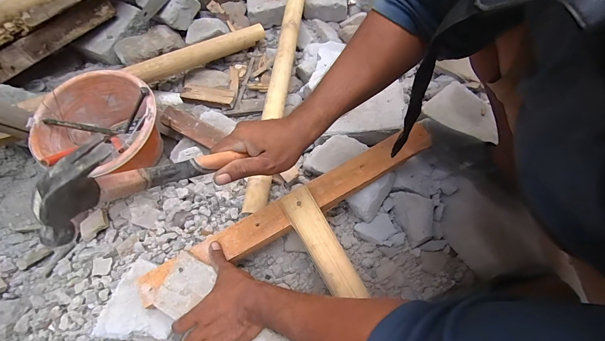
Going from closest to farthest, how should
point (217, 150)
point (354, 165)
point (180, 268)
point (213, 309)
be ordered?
1. point (217, 150)
2. point (213, 309)
3. point (180, 268)
4. point (354, 165)

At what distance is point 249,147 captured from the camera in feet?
1.23

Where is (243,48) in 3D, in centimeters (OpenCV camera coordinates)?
(-18.6, -38.5, 93.1)

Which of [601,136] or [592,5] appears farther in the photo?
[601,136]

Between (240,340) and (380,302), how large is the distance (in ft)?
0.79

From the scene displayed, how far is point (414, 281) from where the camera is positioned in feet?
1.98

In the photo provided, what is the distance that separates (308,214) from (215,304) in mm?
204

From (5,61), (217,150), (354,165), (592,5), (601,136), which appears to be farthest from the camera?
(5,61)

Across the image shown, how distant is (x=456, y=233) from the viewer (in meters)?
0.63

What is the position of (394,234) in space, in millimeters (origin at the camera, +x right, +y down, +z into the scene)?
(197, 136, 629)

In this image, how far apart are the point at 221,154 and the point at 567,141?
0.34 metres

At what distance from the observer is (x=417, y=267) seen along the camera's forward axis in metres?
0.61

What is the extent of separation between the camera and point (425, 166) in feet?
2.24

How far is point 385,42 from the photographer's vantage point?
0.39m

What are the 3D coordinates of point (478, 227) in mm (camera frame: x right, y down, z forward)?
(373, 120, 626)

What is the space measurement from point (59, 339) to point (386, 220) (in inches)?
27.89

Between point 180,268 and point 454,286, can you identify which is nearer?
point 180,268

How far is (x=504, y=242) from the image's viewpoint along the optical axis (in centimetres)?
61.0

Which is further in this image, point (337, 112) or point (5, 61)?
point (5, 61)

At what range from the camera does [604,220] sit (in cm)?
21.2

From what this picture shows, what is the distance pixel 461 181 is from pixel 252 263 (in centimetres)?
48.7

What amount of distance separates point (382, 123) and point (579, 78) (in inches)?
20.79

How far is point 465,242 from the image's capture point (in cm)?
62.8
